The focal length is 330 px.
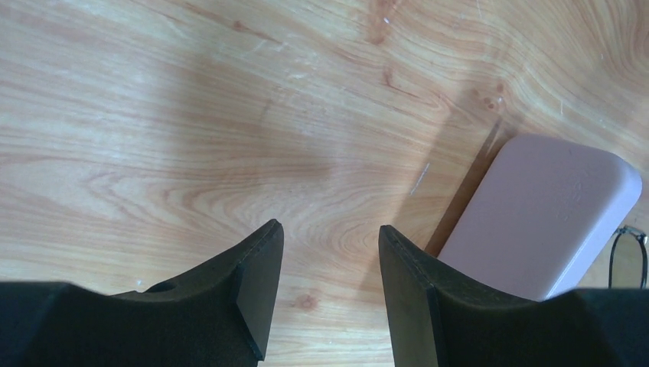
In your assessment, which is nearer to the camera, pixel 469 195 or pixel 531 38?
pixel 531 38

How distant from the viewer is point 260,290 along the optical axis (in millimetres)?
106

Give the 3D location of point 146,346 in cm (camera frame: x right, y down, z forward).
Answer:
(-2.7, 2.4, 4.8)

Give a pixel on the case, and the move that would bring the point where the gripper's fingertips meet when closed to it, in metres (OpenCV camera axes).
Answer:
(547,214), offset (0.106, -0.005, 0.010)

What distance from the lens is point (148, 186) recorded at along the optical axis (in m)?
0.148

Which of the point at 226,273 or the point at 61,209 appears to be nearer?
the point at 226,273

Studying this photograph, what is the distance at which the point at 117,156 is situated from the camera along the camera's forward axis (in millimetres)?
139

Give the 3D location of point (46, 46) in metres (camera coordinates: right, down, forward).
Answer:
(-0.103, -0.051, 0.118)

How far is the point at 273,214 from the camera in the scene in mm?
176

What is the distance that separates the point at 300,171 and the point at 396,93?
6.5 centimetres

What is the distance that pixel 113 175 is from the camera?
142mm

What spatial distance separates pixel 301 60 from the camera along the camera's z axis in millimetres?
151

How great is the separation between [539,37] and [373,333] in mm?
222

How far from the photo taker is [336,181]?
182 mm

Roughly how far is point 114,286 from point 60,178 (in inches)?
2.29

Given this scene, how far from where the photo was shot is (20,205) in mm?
133

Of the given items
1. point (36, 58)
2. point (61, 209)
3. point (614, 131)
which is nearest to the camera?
point (36, 58)

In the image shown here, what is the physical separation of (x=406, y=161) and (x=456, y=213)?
2.43 inches
